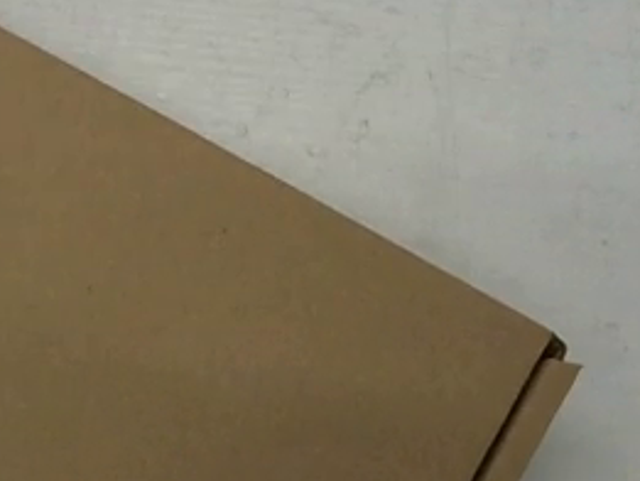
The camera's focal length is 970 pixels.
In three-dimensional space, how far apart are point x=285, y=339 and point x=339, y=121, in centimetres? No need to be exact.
8 cm
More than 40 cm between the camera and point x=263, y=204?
no
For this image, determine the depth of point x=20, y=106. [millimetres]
172 mm
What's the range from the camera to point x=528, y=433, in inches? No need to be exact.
6 in
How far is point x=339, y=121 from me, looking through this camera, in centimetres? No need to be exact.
23 cm
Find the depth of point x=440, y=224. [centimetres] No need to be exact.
22 cm
